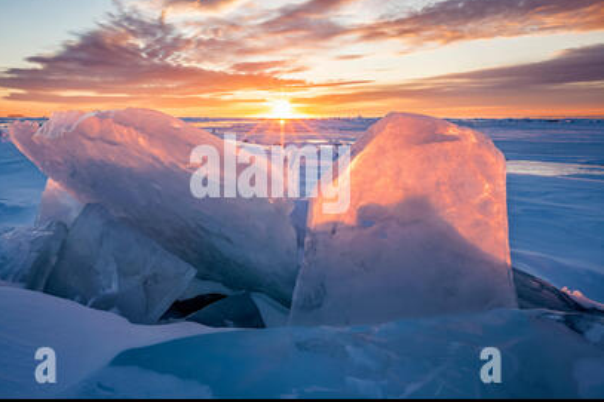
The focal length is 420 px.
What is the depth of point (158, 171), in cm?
150.3
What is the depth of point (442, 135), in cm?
133.2
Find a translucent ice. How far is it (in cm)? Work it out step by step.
Pixel: (410, 230)
Edges: (294, 322), (493, 147)
Apparent size = √((493 − 294)² + (322 − 147)²) = 265 px
Physical size ≈ 80.0 cm
Distance = focal length × physical size / apparent size = 420 × 80.0 / 265 = 126.8 cm
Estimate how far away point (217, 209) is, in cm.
149.0
